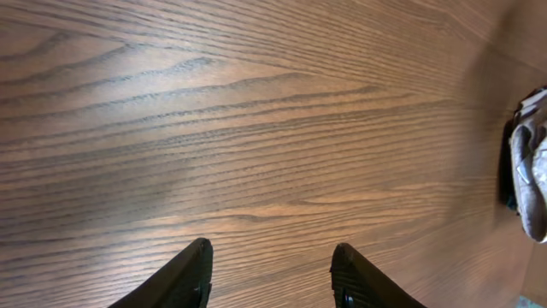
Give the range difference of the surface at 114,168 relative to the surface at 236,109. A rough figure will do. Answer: -37 mm
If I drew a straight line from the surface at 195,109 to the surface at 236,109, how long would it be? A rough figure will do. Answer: 33 mm
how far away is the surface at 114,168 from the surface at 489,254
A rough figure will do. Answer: 734 mm
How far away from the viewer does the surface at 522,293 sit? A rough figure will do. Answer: 805 mm
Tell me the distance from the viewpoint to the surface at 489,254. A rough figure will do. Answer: 595 mm
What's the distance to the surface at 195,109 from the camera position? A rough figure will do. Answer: 203 mm
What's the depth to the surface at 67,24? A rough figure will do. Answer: 155 mm
